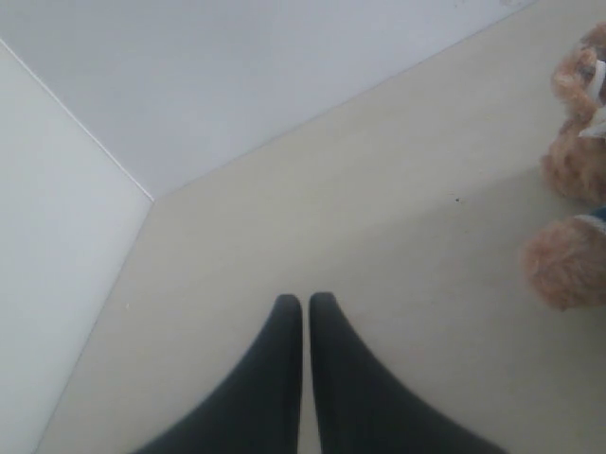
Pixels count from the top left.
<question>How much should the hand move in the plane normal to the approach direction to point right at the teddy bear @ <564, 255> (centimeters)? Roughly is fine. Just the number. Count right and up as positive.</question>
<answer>[13, -3]</answer>
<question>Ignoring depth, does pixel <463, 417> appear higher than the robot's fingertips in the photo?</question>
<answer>no</answer>
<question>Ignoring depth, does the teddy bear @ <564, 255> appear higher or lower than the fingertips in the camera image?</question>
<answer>higher</answer>
